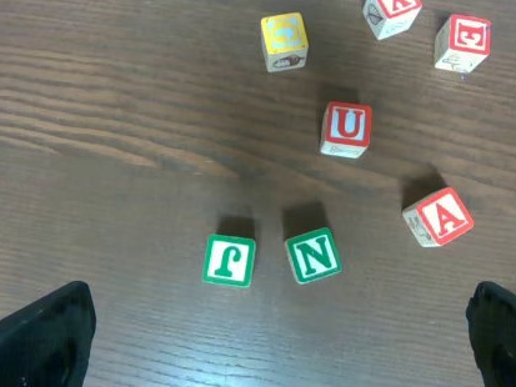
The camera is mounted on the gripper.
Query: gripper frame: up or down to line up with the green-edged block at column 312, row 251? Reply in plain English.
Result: You'd move down.
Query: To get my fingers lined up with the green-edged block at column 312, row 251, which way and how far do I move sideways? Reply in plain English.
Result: Estimate: 23 mm right.
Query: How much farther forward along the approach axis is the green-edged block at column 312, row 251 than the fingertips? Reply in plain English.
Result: Around 136 mm to go.
